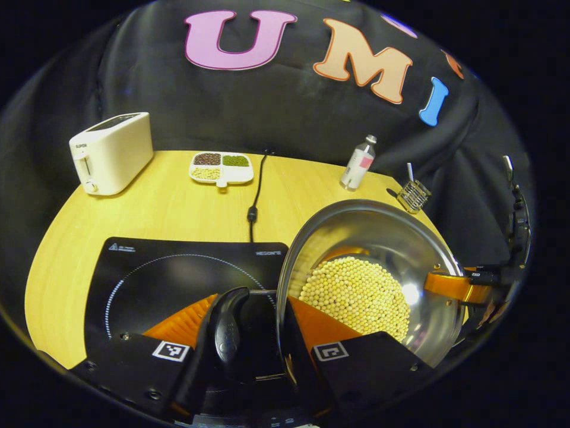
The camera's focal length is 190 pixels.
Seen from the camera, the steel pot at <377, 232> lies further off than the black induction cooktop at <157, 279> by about 5 cm.
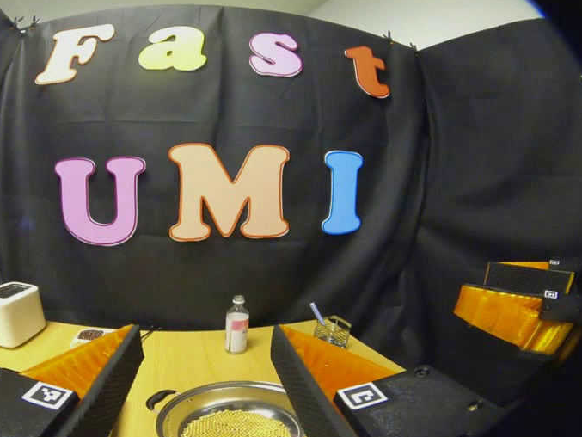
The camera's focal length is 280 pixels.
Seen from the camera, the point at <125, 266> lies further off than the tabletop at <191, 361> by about 13 cm.
